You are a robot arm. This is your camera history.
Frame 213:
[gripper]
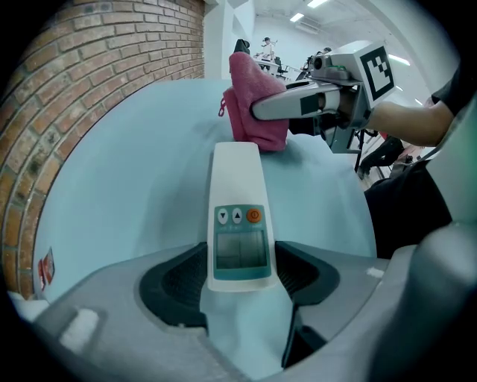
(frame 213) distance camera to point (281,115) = 109 millimetres
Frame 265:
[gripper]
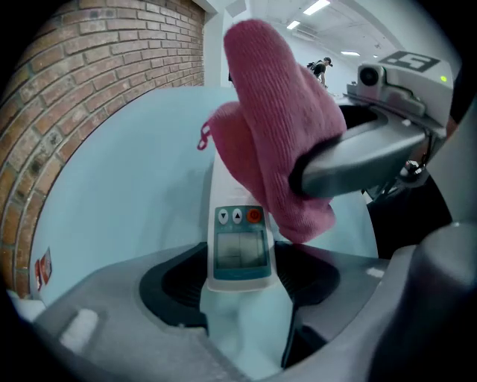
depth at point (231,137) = 63 millimetres
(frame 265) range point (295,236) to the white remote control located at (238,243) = 49 millimetres
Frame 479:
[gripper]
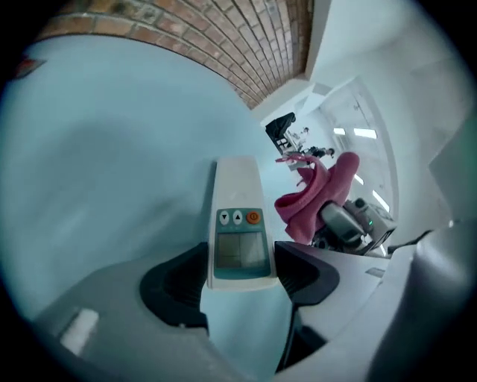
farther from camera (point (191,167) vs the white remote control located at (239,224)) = point (191,167)
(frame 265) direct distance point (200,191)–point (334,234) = 178 millimetres
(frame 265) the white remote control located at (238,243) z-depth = 66 millimetres
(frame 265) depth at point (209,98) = 299 millimetres
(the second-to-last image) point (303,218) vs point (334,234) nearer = point (303,218)
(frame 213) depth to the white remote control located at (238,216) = 94 millimetres
